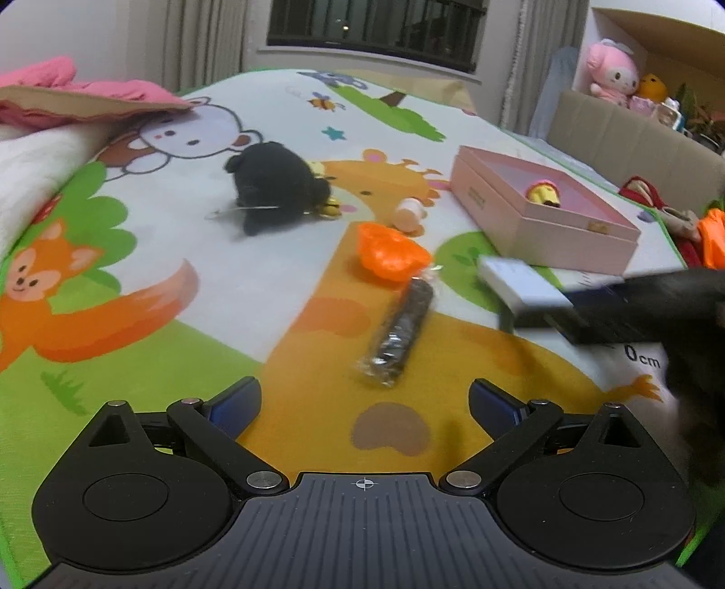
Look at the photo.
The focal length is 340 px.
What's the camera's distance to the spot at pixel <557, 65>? That's 63.4 in.
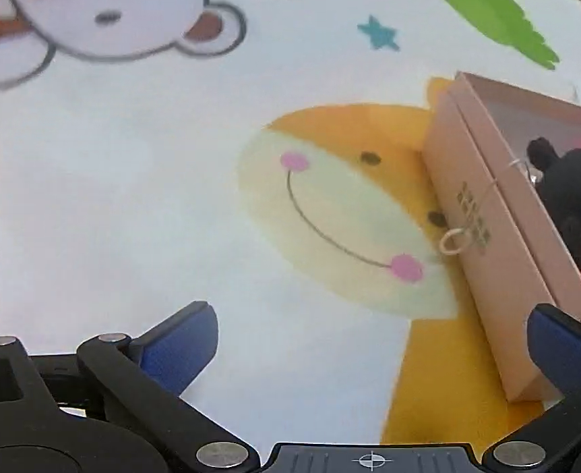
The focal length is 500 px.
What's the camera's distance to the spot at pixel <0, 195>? That's 8.5 in.
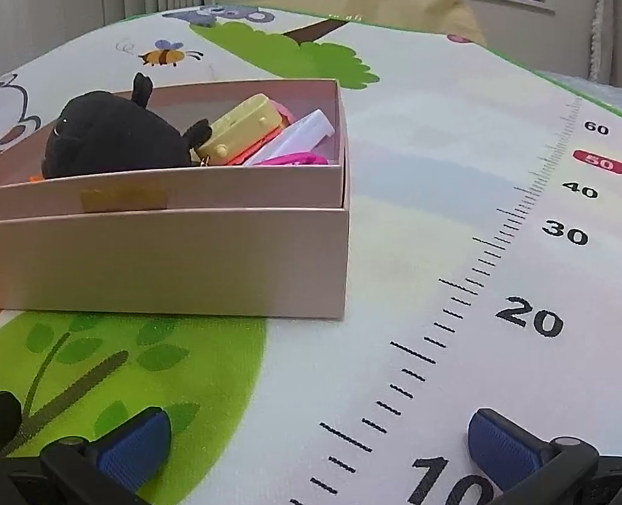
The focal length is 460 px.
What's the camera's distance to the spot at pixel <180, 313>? That's 7.6 in.
